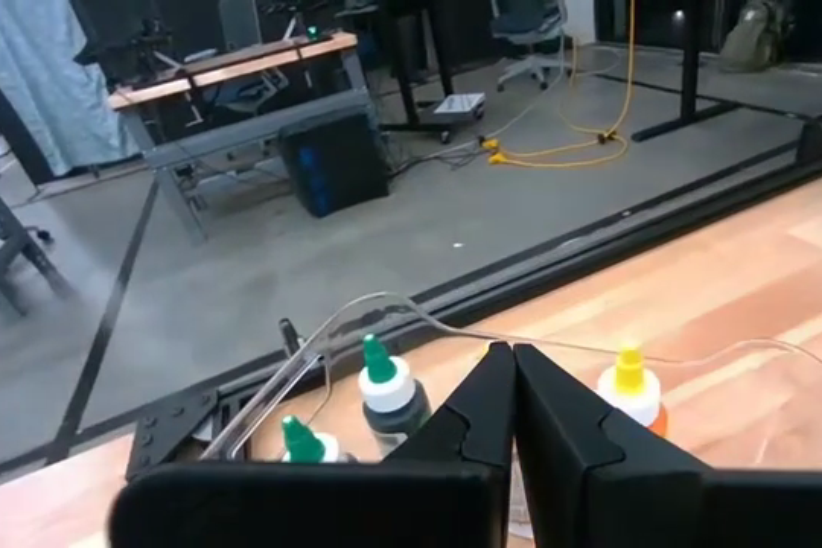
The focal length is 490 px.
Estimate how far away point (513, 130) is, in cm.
332.2
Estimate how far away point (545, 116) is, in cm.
343.5
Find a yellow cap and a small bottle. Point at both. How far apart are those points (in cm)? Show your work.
Yellow cap: pixel (629, 370), depth ≈ 21.9 cm
Small bottle: pixel (311, 446), depth ≈ 21.8 cm
Offset across the image ≈ 14.6 cm
Depth offset = 21.9 − 21.8 = 0.1 cm
Total distance = √(offset across the image² + depth offset²) = √(14.6² + 0.1²) = 14.6 cm
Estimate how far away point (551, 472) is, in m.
0.07
